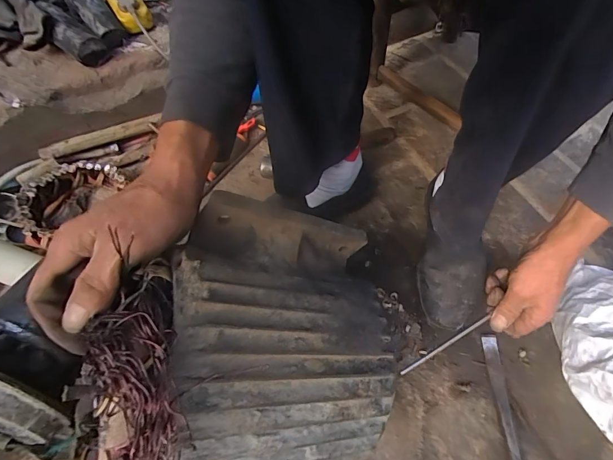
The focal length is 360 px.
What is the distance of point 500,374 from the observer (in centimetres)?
47.2

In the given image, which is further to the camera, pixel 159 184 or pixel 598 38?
pixel 159 184

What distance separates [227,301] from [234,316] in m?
0.012

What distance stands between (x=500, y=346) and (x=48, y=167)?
0.801 meters

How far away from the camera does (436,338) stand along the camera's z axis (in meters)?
0.510

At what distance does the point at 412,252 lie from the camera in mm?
594

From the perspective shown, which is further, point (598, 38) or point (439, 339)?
point (439, 339)

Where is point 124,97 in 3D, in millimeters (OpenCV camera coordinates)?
(-338, -252, 720)

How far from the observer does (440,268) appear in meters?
0.510

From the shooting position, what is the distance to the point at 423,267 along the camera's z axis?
0.529m

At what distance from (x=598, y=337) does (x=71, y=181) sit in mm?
839

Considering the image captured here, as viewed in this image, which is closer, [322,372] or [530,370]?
[322,372]

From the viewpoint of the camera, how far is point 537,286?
39.4cm

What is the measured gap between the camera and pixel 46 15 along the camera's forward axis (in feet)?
2.125

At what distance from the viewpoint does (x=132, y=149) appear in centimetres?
76.6

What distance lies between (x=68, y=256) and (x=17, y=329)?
0.266 meters

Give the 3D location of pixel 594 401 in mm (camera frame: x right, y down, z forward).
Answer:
(349, 207, 413)

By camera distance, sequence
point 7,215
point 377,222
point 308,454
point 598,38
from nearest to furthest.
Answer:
point 598,38
point 308,454
point 377,222
point 7,215

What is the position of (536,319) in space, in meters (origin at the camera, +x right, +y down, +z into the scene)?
(0.277, 0.108, 0.414)

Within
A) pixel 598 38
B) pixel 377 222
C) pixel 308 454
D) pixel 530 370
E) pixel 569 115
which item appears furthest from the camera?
pixel 377 222

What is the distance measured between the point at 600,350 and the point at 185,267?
0.466 metres

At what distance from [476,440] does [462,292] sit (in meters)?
0.182

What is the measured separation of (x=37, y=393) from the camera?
1.350ft
